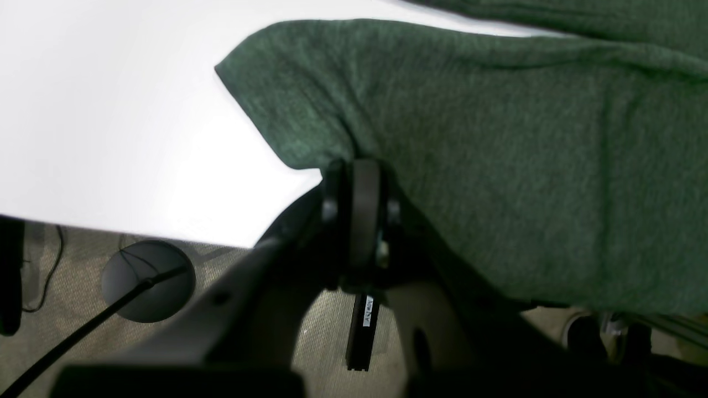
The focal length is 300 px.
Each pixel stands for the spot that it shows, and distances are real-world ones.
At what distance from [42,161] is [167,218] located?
0.150 feet

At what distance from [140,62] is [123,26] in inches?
0.51

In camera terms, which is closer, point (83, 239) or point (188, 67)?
point (188, 67)

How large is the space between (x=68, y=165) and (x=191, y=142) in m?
0.042

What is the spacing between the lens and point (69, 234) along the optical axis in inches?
27.64

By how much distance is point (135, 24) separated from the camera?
0.337ft

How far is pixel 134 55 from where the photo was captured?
104mm

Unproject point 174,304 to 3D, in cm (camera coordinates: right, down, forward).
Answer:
(-46.4, 25.7, 74.7)

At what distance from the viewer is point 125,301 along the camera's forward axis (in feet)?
2.177

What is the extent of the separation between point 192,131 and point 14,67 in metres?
0.060

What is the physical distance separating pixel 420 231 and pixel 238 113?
0.264 ft

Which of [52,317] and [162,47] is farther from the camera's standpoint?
[52,317]

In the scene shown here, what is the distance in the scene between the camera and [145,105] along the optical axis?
0.348ft

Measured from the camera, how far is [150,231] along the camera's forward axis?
0.365 ft

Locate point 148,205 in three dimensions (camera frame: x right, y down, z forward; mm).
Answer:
(-78, 1, 110)

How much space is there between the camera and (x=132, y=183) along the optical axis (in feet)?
0.355

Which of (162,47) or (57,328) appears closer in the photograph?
(162,47)

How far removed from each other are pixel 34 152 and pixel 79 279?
857 mm

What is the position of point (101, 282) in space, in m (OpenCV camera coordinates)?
(-0.620, 0.192, 0.713)

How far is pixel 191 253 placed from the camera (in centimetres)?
77.0

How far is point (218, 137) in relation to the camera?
113mm
